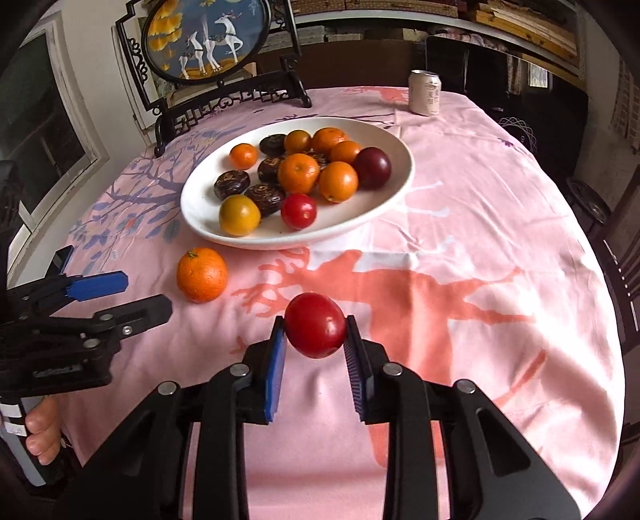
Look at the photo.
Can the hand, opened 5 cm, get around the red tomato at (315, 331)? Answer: Yes.
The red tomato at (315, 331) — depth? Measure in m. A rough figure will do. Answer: 0.10
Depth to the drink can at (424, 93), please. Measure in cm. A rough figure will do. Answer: 35
